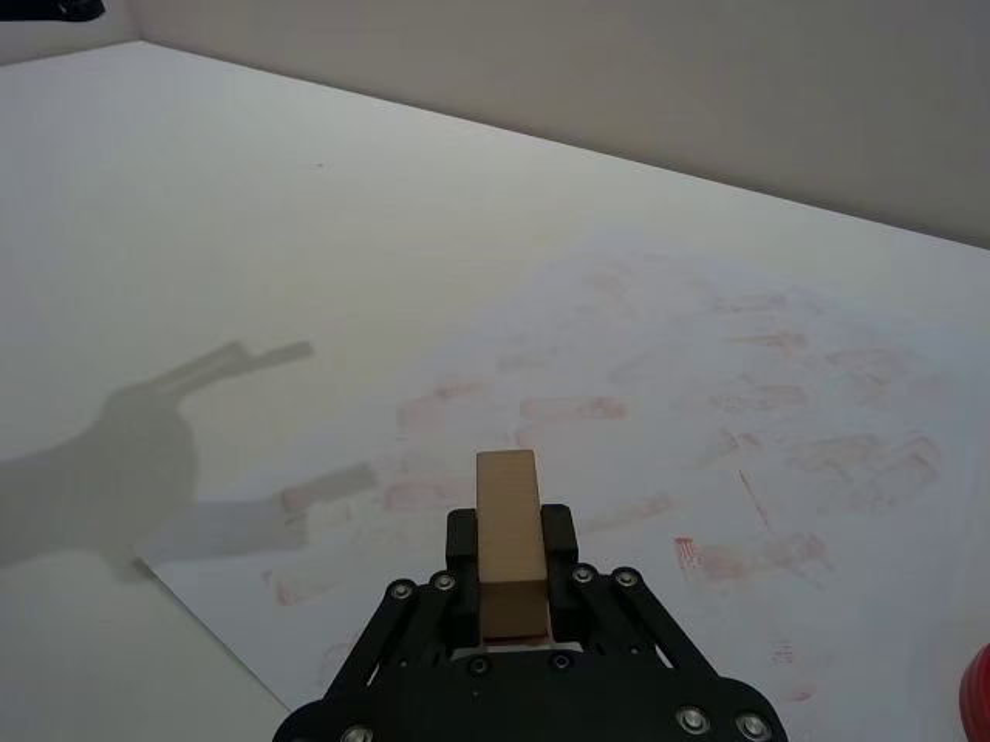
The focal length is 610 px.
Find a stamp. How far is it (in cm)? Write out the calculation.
Position in the image: (509, 534)
Opposite edges: (508, 450), (516, 641)
Size in the image = sqrt((516 - 508)^2 + (641 - 450)^2) = 191 px
Real size ≈ 5.3 cm
Distance = focal length * real size / size in the image = 610 * 5.3 / 191 = 16.9 cm
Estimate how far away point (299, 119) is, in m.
0.498
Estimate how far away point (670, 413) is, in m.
0.246
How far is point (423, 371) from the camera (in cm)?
26.7
